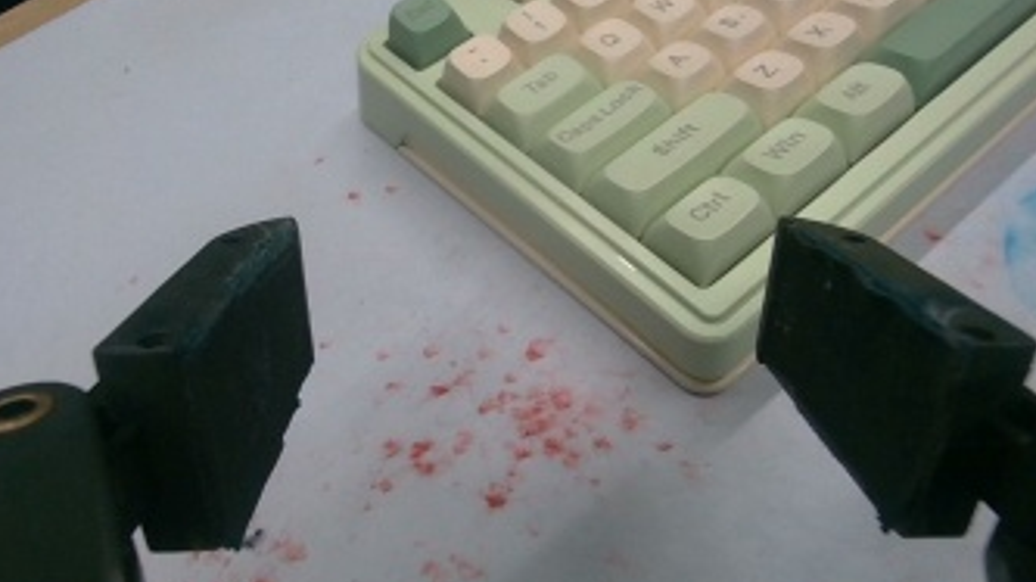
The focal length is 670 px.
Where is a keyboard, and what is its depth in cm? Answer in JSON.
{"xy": [654, 91], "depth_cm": 15.9}
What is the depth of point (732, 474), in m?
0.13
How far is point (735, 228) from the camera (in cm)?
13.4
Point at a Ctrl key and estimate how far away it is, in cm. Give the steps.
Pixel: (717, 219)
Opposite edges: (672, 262), (754, 191)
Span in the image = √((754 - 672)² + (262 - 191)²) = 108 px
Actual span ≈ 2.2 cm
Distance = focal length × actual span / span in the image = 670 × 2.2 / 108 = 13.6 cm
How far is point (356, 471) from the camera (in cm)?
15.1
